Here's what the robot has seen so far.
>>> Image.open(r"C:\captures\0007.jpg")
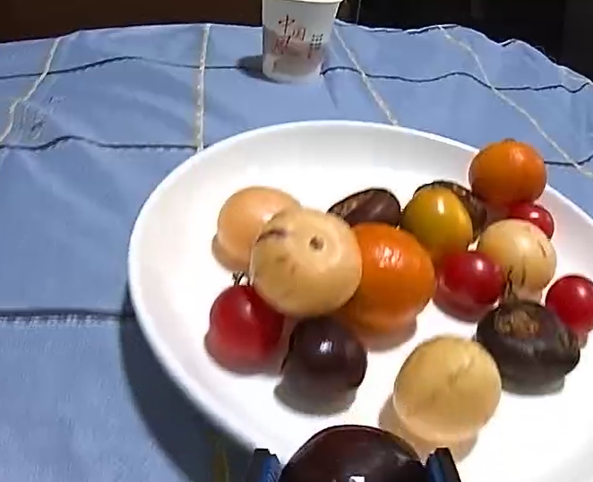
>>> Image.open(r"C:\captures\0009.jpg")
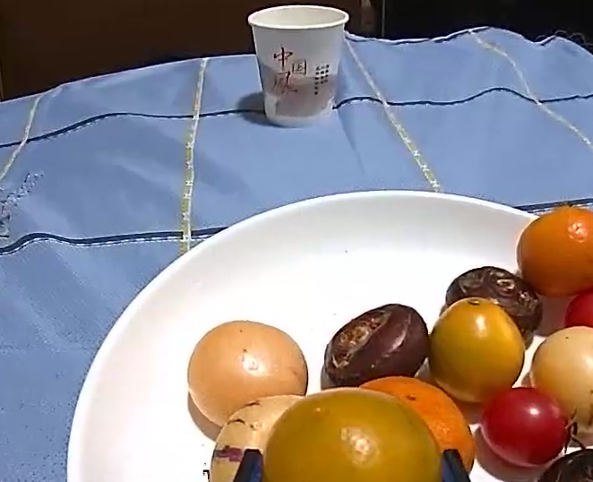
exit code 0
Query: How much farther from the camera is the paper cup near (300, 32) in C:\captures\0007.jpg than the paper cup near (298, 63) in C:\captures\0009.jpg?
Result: 0.071 metres
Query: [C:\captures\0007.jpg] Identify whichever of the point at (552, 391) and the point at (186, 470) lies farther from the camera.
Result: the point at (552, 391)
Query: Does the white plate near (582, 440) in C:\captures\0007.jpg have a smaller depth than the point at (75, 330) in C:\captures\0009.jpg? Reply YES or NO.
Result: YES
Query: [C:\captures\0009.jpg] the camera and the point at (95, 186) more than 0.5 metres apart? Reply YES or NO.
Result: NO
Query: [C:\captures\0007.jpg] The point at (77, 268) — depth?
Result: around 0.266 metres
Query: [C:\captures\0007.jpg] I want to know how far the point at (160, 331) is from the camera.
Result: around 0.187 metres
